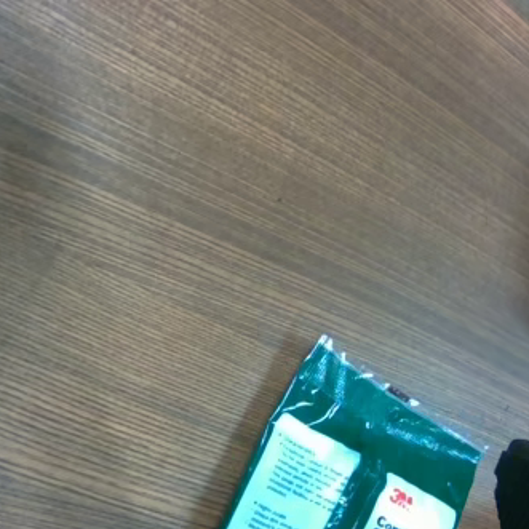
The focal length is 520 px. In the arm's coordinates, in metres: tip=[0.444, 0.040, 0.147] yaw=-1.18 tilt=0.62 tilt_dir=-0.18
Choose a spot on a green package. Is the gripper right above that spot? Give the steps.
Green package: at (353, 488)
Going straight down, the gripper lands at: (105, 378)
Error right in the picture ≈ 0.129 m
Error up in the picture ≈ -0.061 m
Picture right, in the arm's axes = (cos(yaw), sin(yaw)) = (cos(-1.18), sin(-1.18)) = (0.381, -0.925)
Picture up, in the arm's axes = (-sin(yaw), cos(yaw)) = (0.925, 0.381)
Move = error right × picture right + error up × picture up = 0.129 × (0.381, -0.925) + (-0.061) × (0.925, 0.381) = (-0.007, -0.143) m
Target = tip + move = (0.444, 0.040) + (-0.007, -0.143) = (0.437, -0.103) m
Length of the move = √((-0.007)² + (-0.143)²) = 0.143 m
Lined up (within 0.02 m)? 0.143 ≥ 0.02, so no
